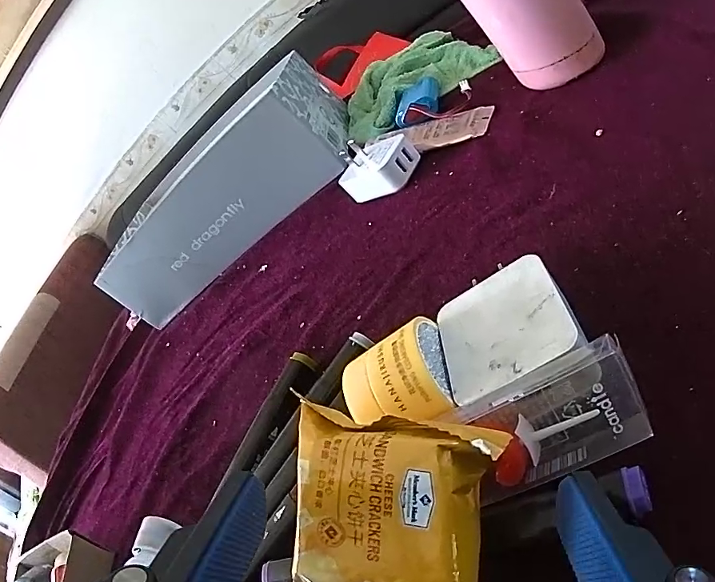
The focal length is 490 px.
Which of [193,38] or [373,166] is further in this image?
[193,38]

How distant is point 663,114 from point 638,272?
0.101 m

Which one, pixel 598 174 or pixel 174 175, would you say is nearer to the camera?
pixel 598 174

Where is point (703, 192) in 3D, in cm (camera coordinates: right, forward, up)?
(13.1, 15.4, 4.3)

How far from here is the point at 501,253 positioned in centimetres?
21.5

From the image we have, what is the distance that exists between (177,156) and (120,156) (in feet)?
1.104

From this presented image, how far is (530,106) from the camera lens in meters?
0.284

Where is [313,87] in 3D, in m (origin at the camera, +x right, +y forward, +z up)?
(-0.048, 0.473, 0.208)

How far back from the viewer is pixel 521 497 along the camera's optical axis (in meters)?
0.124

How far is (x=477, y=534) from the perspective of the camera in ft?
0.365

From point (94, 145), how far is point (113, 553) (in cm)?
175.7

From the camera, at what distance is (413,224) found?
284 millimetres

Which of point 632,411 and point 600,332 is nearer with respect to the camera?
point 632,411

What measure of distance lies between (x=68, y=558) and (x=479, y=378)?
31.4 cm

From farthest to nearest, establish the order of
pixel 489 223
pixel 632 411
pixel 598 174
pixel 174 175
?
pixel 174 175, pixel 489 223, pixel 598 174, pixel 632 411

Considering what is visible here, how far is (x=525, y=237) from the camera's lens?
211 millimetres

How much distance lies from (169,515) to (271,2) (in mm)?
1565

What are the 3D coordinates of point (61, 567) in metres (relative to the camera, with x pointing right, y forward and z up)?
(-0.232, 0.280, -0.195)

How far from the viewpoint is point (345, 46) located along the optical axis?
1.285 m

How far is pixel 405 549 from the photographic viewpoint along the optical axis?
109mm

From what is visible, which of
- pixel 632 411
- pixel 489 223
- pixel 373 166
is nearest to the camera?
pixel 632 411

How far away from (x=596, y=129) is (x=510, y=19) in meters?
0.092

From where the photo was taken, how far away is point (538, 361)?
0.447 ft
